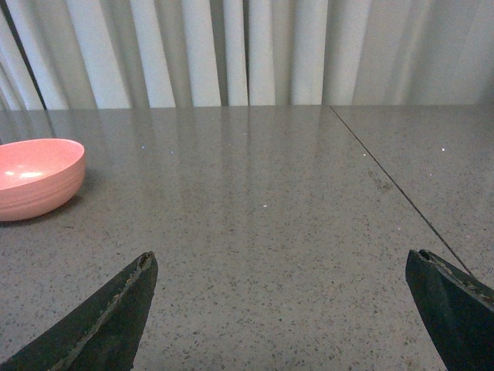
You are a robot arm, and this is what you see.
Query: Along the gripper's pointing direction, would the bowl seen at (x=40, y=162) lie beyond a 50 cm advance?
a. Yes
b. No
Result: b
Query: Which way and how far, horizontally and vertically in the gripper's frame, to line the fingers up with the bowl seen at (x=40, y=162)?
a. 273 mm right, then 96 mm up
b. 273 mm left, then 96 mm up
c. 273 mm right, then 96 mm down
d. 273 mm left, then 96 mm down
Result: d
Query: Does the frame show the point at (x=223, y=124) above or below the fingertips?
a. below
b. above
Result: b
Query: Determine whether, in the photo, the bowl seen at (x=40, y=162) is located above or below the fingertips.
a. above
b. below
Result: a
